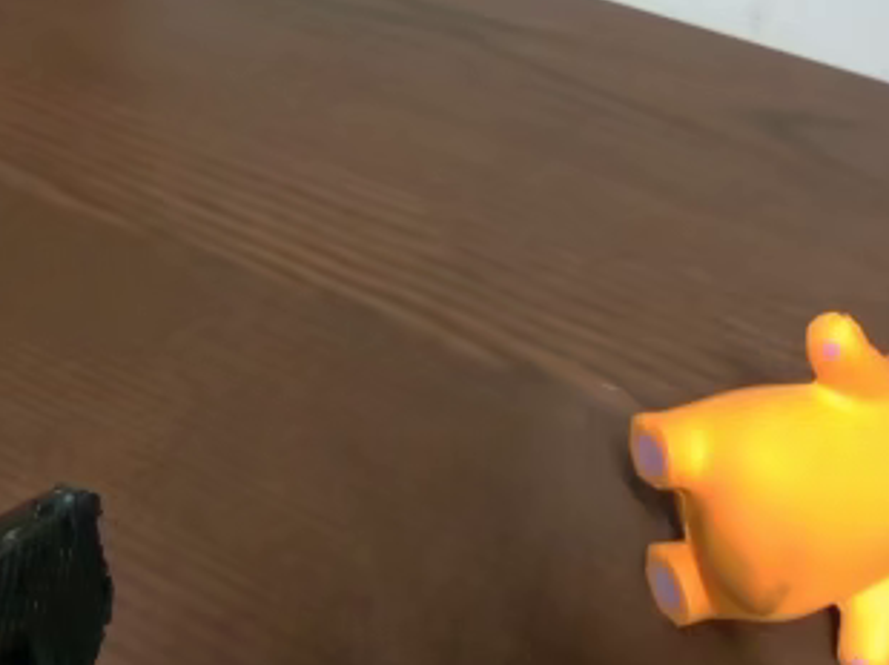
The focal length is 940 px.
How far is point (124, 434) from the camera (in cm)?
29.3
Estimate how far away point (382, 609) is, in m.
0.260
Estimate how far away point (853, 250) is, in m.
0.438
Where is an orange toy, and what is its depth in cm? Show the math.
Pixel: (858, 468)
Opposite edges: (793, 618), (879, 354)
Apparent size = √((879 - 793)² + (618 - 354)²) = 278 px
True size ≈ 7.6 cm
Distance from the camera = focal length × true size / apparent size = 940 × 7.6 / 278 = 25.7 cm
